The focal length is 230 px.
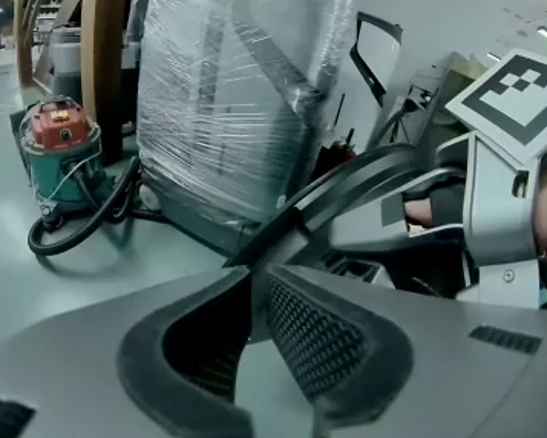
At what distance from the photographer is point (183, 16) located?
0.435m

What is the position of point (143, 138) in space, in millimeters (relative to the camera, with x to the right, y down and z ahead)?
(-495, -286, 748)

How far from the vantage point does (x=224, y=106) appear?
0.568 meters

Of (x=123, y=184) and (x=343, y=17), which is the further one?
(x=123, y=184)

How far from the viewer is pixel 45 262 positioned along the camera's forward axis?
0.644 metres

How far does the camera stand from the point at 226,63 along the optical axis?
1.631 feet

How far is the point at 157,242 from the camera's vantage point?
2.911 feet

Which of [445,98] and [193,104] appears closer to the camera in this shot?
[445,98]

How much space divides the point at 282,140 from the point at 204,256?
571 millimetres

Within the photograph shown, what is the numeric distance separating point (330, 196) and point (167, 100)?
637mm

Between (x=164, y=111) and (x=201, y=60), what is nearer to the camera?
(x=201, y=60)

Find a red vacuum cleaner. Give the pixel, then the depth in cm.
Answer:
(57,138), 56.8 cm

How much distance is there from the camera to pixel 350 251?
0.547ft

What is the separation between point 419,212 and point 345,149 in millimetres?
977

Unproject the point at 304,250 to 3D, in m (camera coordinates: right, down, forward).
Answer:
(0.033, 0.034, 0.256)

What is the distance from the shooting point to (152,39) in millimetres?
506

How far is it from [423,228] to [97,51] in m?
1.220

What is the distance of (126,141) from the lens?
1.259 m
